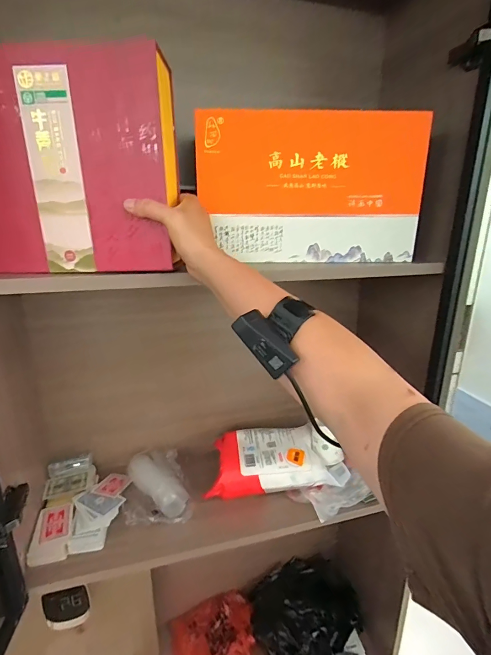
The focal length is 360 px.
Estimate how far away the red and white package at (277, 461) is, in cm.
76.9
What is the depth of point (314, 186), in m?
0.546
